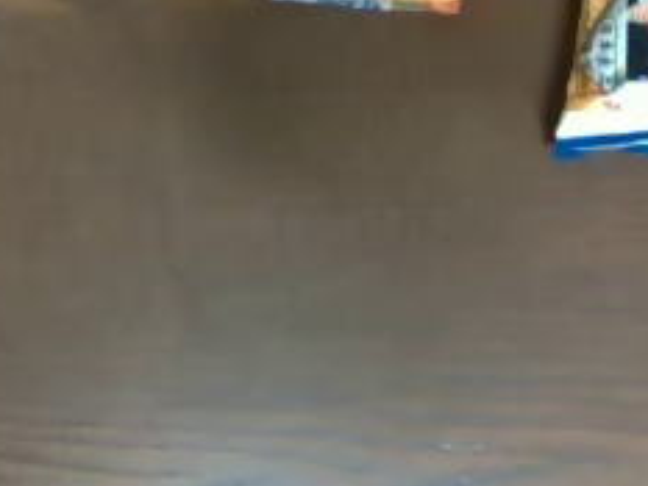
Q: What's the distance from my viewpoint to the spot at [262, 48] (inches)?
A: 14
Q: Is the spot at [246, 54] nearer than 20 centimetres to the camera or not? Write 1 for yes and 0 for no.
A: 0
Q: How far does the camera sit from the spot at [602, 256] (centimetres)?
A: 34
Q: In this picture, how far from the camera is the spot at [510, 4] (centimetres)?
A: 35
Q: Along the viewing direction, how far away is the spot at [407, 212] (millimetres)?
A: 341
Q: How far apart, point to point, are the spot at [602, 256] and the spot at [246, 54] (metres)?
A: 0.15
